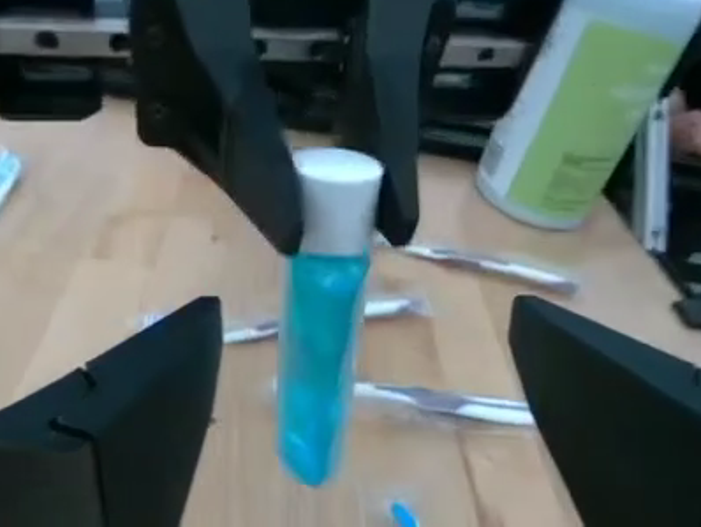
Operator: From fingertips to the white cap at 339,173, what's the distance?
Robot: 3.5 centimeters
